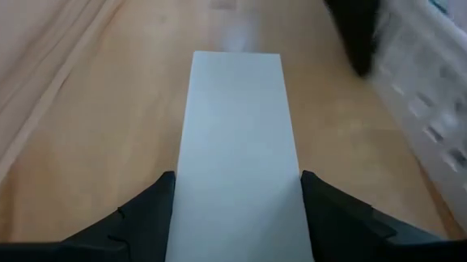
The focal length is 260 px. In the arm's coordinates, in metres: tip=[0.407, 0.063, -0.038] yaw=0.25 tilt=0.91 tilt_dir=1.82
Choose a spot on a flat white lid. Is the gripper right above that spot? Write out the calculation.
Flat white lid: at (233, 154)
Going straight down, the gripper lands at: (246, 189)
Gap right in the picture ≈ -0.006 m
Gap up in the picture ≈ 0.011 m
Picture right, in the arm's axes = (cos(yaw), sin(yaw)) = (cos(0.25), sin(0.25)) = (0.969, 0.247)
Picture up, in the arm's axes = (-sin(yaw), cos(yaw)) = (-0.247, 0.969)
Move = gap right * picture right + gap up * picture up = -0.006 * (0.969, 0.247) + 0.011 * (-0.247, 0.969) = (-0.009, 0.009) m
Goal = tip + move = (0.407, 0.063) + (-0.009, 0.009) = (0.398, 0.072) m
Length of the move = sqrt((-0.009)^2 + 0.009^2) = 0.013 m
Lined up (within 0.02 m)? 0.013 < 0.02, so yes
